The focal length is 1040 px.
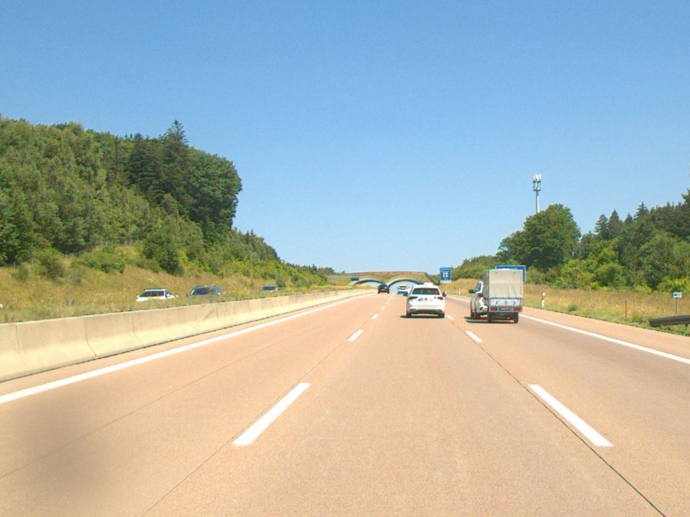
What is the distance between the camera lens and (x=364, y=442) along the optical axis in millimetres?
9951

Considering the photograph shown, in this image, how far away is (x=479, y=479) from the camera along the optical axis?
7.94m

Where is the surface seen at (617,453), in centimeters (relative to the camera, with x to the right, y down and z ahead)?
(245, 168, 913)

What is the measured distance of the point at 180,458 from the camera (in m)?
8.98

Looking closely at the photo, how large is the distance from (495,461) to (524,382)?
705 cm

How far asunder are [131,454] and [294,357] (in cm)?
1151

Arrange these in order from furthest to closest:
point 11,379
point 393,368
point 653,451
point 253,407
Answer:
point 393,368 > point 11,379 > point 253,407 > point 653,451

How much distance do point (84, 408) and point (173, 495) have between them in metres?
5.35

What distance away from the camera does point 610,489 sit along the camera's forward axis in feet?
24.8

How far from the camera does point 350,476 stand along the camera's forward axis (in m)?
8.16

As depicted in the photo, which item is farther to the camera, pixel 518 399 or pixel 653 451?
pixel 518 399

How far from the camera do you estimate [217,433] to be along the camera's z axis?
10560 millimetres

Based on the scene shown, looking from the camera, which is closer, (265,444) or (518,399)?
(265,444)

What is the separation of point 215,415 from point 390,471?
4.00 metres

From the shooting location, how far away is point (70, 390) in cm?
1454

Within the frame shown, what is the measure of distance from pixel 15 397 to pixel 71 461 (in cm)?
518

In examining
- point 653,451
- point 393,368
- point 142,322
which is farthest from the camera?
point 142,322

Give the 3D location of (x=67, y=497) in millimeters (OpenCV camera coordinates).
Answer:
(-1931, 1595, 7434)

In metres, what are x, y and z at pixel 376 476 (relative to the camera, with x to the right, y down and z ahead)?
(0.25, 1.66, 8.27)

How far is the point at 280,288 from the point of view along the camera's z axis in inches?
2272

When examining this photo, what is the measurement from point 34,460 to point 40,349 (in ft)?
31.6

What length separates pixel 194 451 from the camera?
9.39 metres

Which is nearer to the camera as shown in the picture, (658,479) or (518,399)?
(658,479)
